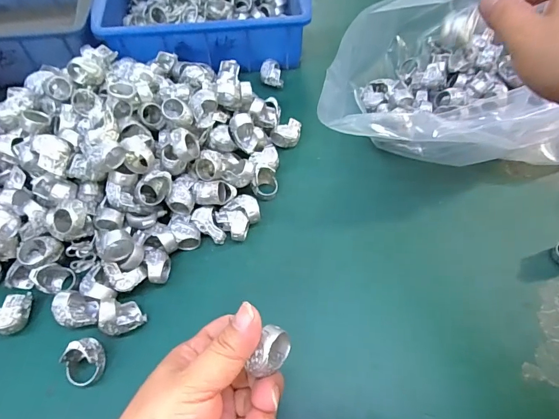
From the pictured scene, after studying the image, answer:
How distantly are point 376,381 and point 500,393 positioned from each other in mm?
92

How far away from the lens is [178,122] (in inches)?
13.71

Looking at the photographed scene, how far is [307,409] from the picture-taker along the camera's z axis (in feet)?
0.944

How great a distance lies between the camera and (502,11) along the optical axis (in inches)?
9.08

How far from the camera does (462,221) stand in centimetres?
37.2

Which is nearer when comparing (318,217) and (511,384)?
(511,384)

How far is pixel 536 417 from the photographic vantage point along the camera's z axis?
0.918 ft

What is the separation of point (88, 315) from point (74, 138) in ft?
0.478

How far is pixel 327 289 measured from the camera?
0.335 m

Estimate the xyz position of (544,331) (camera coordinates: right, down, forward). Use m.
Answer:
(0.216, 0.100, 0.314)

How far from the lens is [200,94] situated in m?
0.365

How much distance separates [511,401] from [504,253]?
0.420 feet

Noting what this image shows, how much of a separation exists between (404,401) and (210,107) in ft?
1.005

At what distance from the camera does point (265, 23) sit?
16.85 inches

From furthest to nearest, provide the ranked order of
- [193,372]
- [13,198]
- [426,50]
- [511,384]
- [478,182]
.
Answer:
[426,50] > [478,182] > [13,198] > [511,384] > [193,372]

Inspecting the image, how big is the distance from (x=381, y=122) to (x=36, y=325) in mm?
358

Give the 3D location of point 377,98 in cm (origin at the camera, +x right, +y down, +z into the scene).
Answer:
(10.9, -12.4, 42.9)

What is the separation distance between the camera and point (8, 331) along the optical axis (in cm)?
30.0

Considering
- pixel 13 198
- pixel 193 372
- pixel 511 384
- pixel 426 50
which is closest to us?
pixel 193 372

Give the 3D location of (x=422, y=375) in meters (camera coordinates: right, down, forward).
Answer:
(0.111, 0.129, 0.298)

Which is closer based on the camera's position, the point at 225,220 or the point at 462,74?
the point at 225,220

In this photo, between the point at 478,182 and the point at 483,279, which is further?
the point at 478,182

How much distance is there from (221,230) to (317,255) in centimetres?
9.0
